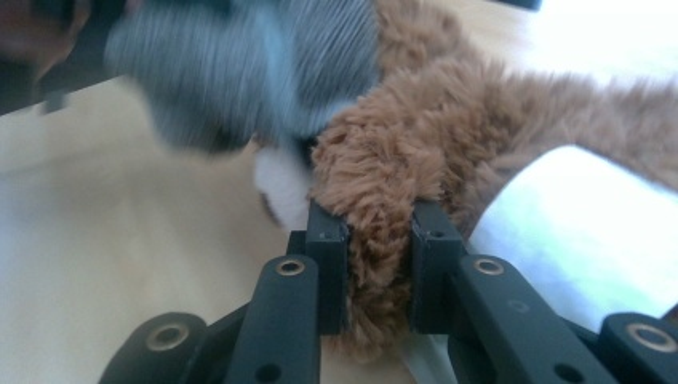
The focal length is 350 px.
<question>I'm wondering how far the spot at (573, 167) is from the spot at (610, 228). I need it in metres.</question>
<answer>0.034</answer>
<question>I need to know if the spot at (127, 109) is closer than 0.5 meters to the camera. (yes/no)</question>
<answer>yes</answer>
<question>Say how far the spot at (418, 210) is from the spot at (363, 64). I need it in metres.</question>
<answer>0.060</answer>
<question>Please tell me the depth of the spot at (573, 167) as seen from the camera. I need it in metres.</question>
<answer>0.090</answer>
